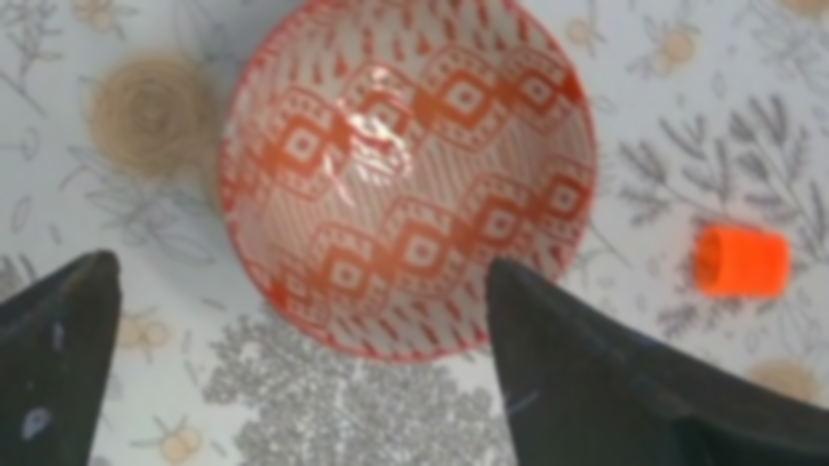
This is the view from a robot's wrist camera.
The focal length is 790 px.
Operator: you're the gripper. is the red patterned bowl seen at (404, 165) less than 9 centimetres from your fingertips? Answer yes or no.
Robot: no
